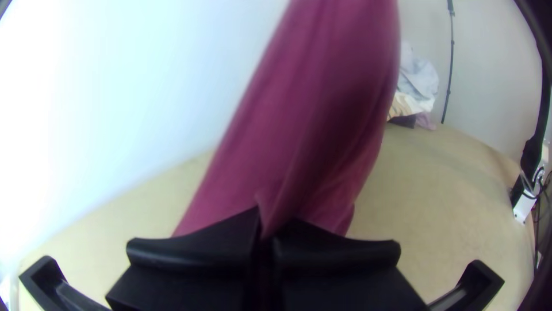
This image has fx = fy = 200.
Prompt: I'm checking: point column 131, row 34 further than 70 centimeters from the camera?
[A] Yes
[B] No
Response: [B] No

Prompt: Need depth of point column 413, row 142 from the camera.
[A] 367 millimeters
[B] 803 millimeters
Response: [A] 367 millimeters

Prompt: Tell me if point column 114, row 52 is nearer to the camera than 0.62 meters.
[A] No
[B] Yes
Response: [B] Yes

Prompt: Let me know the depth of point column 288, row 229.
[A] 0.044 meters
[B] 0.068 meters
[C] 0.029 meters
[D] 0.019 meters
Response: [B] 0.068 meters

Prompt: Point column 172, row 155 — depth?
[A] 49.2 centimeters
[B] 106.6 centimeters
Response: [A] 49.2 centimeters

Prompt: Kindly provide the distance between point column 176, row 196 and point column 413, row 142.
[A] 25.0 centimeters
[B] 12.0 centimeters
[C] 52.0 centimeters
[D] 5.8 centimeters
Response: [C] 52.0 centimeters

